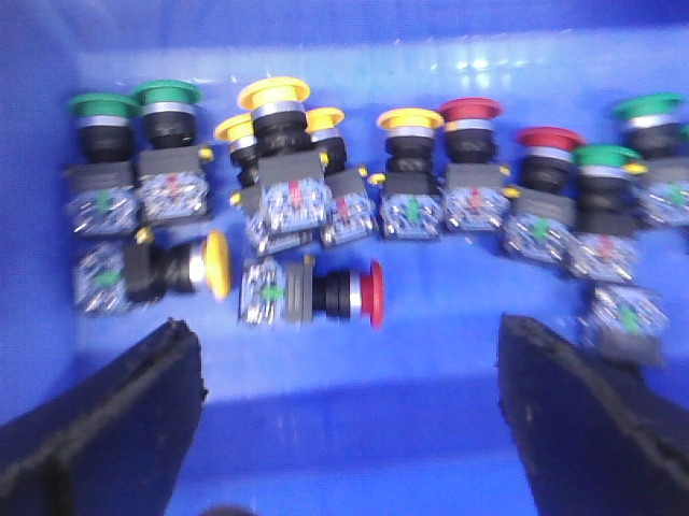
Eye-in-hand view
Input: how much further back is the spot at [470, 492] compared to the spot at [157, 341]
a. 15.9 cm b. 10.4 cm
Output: a. 15.9 cm
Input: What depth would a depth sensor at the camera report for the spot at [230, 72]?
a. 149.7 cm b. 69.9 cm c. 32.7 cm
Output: c. 32.7 cm
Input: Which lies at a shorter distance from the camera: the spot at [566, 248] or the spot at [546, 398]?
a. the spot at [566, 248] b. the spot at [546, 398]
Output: b. the spot at [546, 398]
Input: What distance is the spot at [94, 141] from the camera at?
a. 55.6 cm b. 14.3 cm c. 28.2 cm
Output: c. 28.2 cm
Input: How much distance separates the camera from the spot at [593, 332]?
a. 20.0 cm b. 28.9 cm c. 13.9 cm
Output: b. 28.9 cm
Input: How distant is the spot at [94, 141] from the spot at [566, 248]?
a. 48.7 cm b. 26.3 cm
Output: b. 26.3 cm
